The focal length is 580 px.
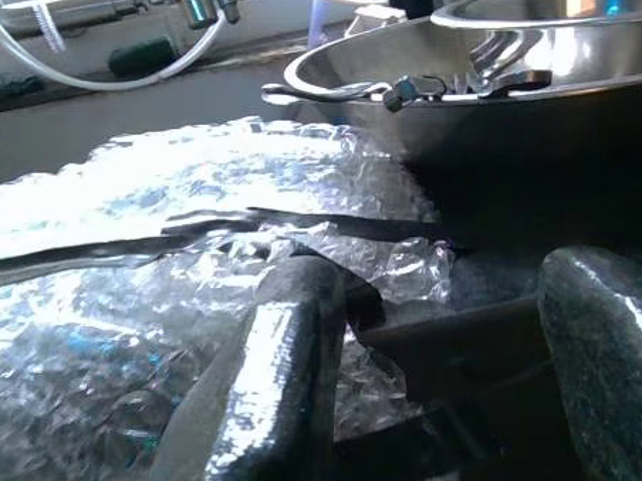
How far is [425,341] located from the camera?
0.388 ft

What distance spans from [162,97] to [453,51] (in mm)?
364

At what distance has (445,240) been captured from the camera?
0.15 m

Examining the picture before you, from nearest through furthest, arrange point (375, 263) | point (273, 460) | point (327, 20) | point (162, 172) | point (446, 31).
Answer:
point (273, 460) < point (375, 263) < point (162, 172) < point (446, 31) < point (327, 20)

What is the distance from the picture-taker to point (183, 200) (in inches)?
6.10

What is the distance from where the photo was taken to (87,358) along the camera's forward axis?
0.11 m

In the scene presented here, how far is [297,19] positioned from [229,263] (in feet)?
1.70

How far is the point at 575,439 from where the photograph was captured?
0.275ft

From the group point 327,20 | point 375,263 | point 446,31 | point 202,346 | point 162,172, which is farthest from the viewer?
point 327,20

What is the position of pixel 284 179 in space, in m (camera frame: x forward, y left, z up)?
(0.163, 0.010, 0.017)

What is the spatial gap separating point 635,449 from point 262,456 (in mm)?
42

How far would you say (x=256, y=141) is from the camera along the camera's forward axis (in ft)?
0.59

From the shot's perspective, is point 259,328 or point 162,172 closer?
point 259,328

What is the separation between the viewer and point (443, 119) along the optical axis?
6.62 inches

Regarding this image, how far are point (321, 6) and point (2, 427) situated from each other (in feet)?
1.65

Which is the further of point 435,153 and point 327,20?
point 327,20

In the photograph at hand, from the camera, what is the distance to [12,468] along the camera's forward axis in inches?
4.48

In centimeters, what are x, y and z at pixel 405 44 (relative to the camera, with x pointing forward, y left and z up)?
(28.8, -4.2, 9.8)

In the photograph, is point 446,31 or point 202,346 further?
point 446,31

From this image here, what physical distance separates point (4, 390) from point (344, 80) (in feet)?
0.63

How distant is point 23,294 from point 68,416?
31mm

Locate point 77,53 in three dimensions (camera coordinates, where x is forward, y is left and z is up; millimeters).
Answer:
(574, 235, 181)

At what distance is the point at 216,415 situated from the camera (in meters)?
0.06
